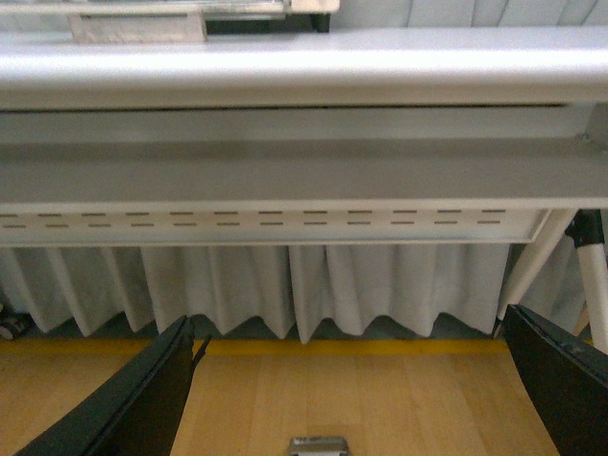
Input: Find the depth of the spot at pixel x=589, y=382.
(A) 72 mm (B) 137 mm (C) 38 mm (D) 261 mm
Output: (A) 72 mm
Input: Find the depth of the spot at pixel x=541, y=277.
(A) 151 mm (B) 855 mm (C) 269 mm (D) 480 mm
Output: (B) 855 mm
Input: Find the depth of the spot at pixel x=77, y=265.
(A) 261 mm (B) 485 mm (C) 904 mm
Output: (C) 904 mm
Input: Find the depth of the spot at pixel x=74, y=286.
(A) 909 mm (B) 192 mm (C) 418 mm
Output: (A) 909 mm
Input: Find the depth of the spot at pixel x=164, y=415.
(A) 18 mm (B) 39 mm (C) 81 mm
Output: (C) 81 mm
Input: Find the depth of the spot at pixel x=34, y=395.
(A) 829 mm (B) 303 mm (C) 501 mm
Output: (A) 829 mm
